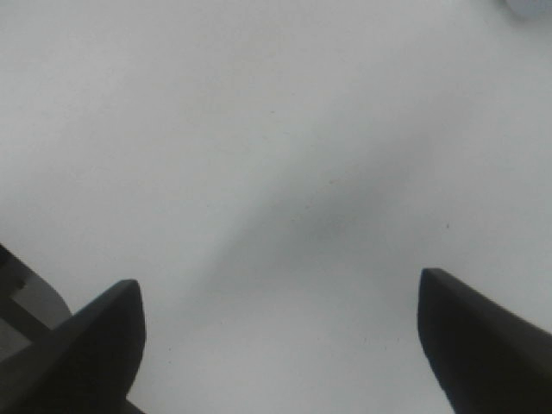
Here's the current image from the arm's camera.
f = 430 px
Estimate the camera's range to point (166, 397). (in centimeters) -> Around 27.7 cm.
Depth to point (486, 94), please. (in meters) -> Around 0.288 m.
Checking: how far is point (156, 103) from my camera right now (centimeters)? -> About 25.8 cm.
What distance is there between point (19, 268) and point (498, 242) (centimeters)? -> Around 30.7 cm.
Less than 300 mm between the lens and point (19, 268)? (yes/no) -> yes
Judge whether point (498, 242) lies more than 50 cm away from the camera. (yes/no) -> no
